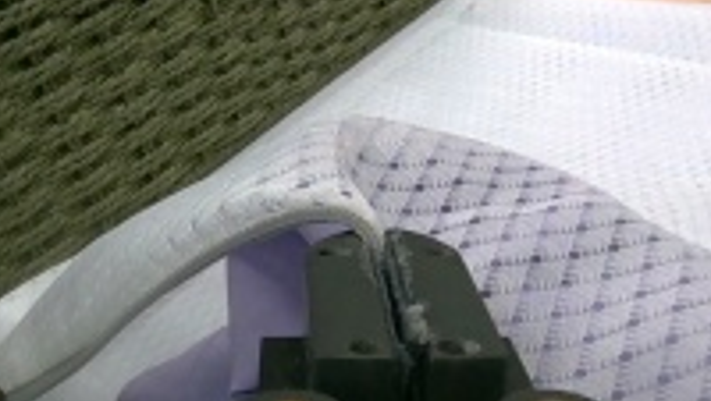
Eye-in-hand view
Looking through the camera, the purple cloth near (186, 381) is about 20.9 centimeters away.
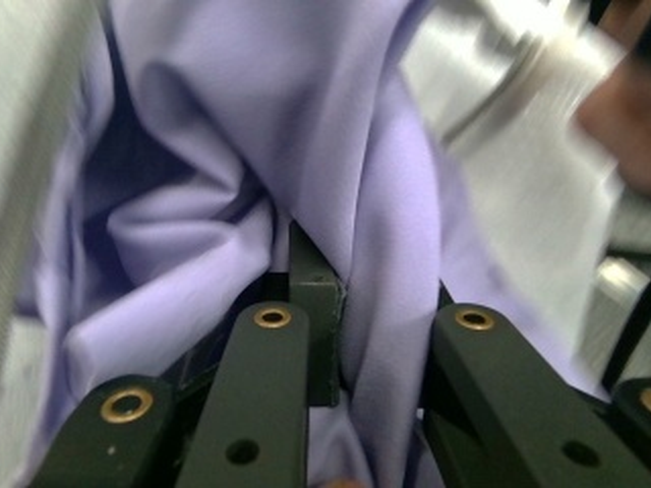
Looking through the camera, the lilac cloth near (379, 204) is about 8.0 centimeters away.
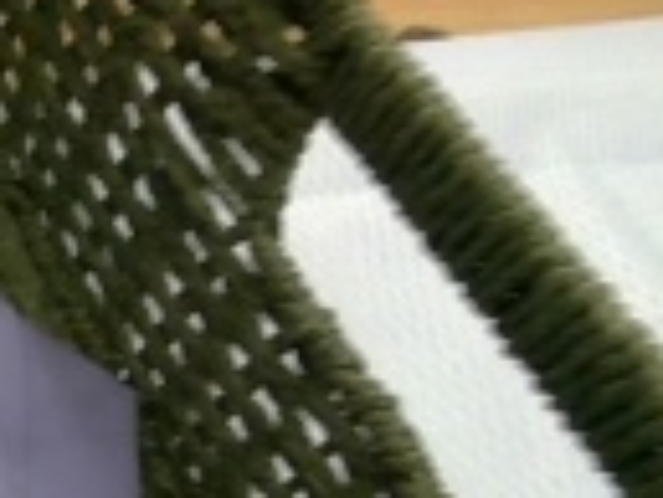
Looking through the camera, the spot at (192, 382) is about 23.6 centimeters away.
